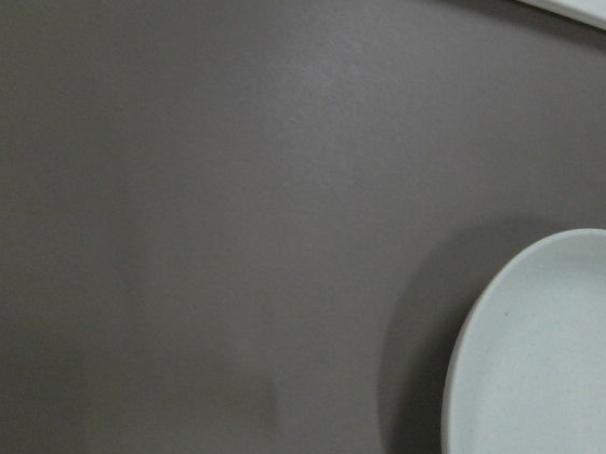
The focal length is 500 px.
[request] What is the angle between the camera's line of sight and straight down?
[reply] 24 degrees
